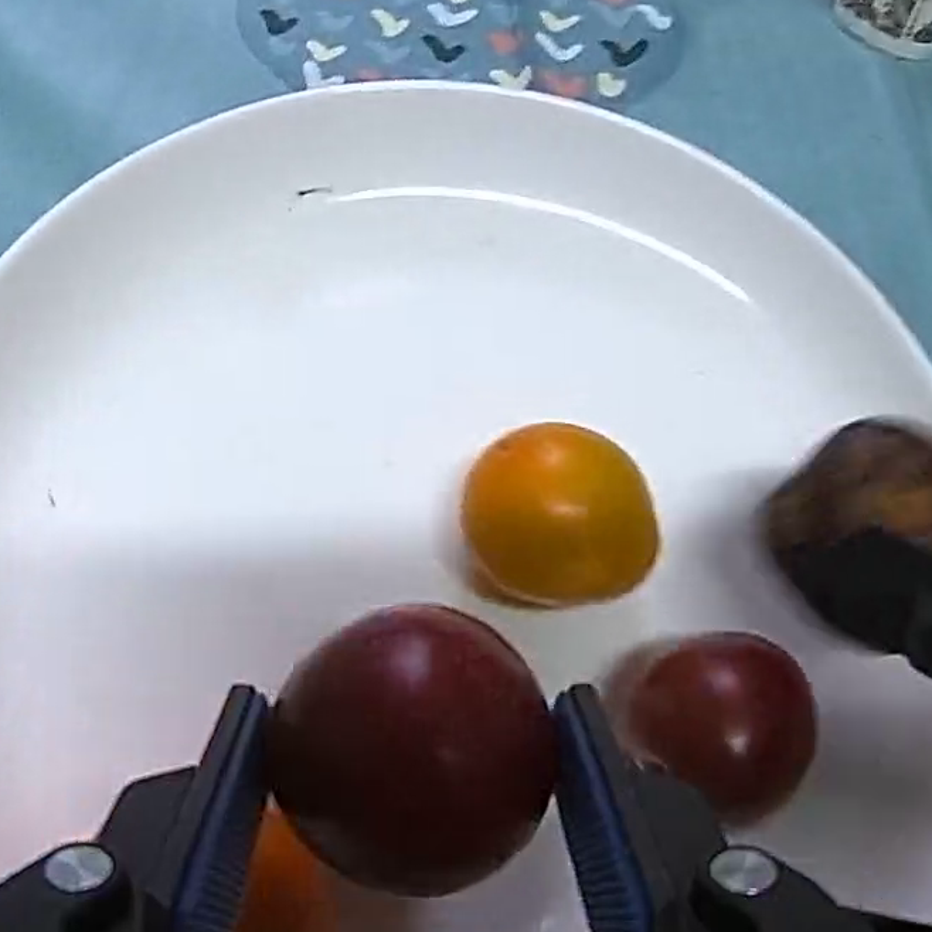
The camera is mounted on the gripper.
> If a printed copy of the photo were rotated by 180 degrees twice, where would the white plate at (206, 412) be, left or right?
Left.
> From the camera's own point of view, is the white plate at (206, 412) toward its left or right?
Left.
